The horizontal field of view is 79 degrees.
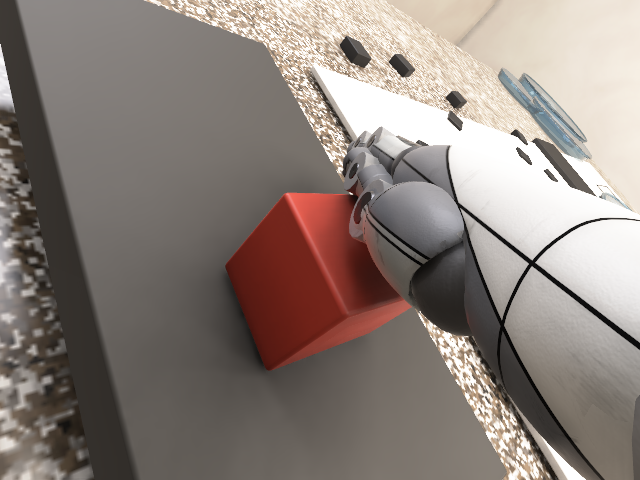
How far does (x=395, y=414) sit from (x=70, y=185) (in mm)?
179

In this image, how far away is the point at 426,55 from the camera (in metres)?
1.111

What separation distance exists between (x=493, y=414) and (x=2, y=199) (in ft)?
1.376

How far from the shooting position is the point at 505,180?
0.086 metres

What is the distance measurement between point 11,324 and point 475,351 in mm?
393

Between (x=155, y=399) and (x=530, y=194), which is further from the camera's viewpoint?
(x=155, y=399)

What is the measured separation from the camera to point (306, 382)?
172 mm

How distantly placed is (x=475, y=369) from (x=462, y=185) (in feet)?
1.165

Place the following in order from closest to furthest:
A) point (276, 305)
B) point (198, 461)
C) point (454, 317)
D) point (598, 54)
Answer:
point (454, 317) → point (198, 461) → point (276, 305) → point (598, 54)

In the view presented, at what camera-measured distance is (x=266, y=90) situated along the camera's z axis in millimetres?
296

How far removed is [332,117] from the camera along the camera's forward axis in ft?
1.722

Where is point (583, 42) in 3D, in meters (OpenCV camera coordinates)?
(1.612, -1.208, 2.381)

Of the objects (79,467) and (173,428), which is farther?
(79,467)

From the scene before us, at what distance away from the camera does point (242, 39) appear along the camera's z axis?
0.319 metres

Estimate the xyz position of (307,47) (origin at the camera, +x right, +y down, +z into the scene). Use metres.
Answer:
(-0.020, -0.303, 0.613)

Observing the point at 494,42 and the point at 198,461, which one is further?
the point at 494,42

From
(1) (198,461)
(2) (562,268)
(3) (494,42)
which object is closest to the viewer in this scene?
(2) (562,268)

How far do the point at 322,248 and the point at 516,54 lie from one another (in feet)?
10.209

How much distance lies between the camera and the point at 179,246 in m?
0.173

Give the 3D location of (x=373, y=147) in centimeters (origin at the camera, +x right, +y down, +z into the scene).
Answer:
(2.4, -4.2, 17.6)

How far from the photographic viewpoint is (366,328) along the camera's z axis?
0.595 ft

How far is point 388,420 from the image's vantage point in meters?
0.187

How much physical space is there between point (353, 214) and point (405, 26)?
122.9 cm
